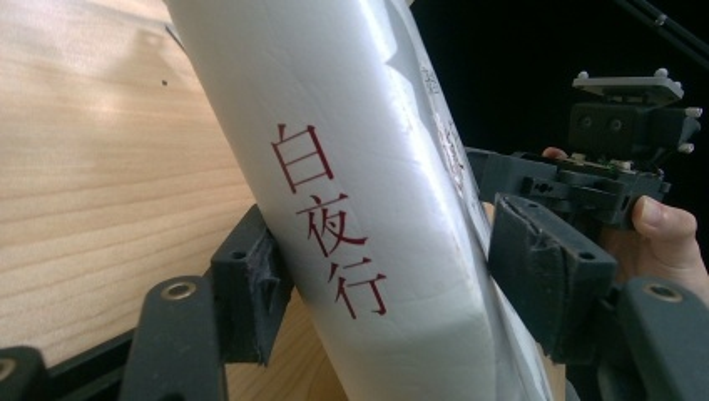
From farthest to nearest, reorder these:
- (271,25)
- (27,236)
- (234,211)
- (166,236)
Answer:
(234,211) > (166,236) > (27,236) > (271,25)

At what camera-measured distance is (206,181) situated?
0.20 m

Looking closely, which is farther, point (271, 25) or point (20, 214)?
point (20, 214)

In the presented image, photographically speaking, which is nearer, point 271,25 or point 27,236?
point 271,25

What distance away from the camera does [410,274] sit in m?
0.08

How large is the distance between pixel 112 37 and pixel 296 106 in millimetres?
240

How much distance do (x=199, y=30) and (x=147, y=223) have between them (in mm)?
114

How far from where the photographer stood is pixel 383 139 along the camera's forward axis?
75 mm

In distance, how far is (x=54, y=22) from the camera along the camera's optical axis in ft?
0.70

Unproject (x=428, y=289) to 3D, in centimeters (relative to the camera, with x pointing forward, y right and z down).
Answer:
(7.9, 1.7, 2.0)

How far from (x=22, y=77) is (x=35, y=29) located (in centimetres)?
5.0

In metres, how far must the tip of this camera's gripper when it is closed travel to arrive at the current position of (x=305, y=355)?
0.09

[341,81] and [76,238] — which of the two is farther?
[76,238]

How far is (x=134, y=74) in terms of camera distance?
0.23 metres

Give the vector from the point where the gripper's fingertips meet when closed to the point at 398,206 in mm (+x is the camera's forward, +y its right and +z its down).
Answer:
(-36, -1, -5)

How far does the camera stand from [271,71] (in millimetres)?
74

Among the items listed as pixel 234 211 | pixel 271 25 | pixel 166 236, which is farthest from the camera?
pixel 234 211

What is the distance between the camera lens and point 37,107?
16.6cm

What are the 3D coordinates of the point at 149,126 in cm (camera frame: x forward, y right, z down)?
(20.3, -11.5, -4.2)

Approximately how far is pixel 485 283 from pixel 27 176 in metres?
0.17

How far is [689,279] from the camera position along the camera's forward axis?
214 millimetres

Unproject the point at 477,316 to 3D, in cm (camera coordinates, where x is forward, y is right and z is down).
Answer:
(8.0, 2.8, 2.6)

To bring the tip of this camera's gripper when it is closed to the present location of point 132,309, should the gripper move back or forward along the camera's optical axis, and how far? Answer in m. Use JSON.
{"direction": "forward", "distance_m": 0.019}

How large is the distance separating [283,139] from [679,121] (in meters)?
0.24

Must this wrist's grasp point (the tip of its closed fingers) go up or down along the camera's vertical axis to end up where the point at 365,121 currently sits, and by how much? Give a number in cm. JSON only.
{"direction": "up", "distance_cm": 2.3}

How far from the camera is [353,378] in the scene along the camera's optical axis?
0.298ft

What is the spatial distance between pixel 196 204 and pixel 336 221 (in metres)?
0.13
